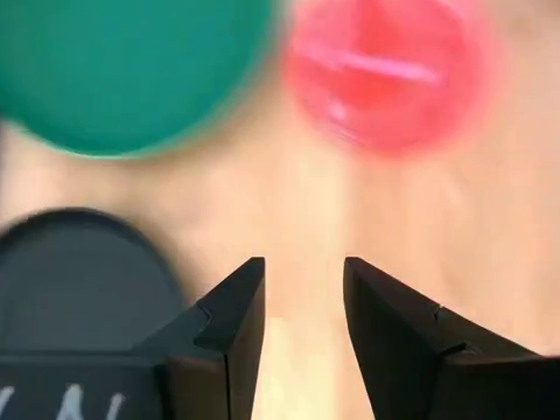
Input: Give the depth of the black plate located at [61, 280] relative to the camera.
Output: 30.6cm from the camera.
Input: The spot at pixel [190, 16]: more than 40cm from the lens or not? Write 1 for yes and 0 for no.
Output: 0
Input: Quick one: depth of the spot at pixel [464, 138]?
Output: I'd estimate 30.3cm.
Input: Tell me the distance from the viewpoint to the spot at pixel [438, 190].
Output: Approximately 30.0cm.
